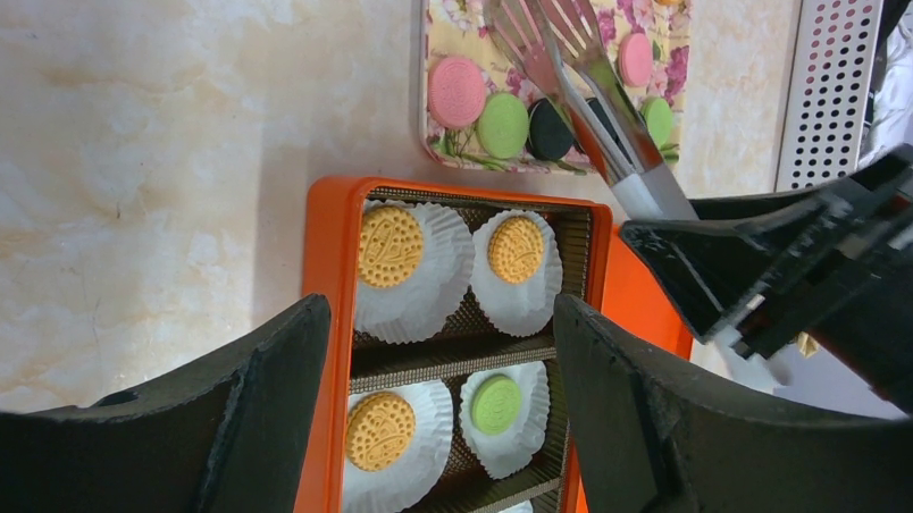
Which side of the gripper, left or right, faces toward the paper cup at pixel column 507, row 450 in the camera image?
Right

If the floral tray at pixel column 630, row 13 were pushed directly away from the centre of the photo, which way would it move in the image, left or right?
Right

